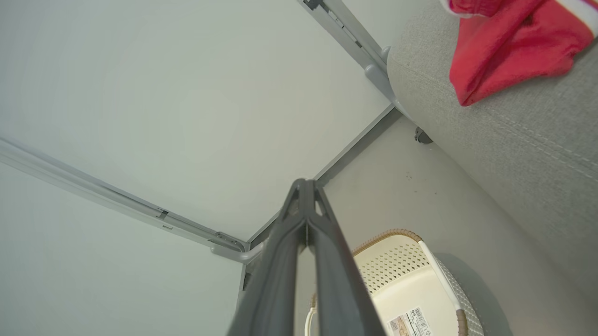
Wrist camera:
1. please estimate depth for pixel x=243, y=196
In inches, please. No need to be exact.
Approximately 39 inches.
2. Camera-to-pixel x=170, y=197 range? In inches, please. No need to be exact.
Approximately 38 inches.
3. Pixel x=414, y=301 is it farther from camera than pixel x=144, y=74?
No.
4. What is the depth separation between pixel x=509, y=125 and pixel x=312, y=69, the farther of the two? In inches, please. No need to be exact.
Approximately 20 inches.
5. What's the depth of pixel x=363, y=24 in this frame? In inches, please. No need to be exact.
Approximately 26 inches.
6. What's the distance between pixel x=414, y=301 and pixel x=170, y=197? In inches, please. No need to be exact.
Approximately 37 inches.
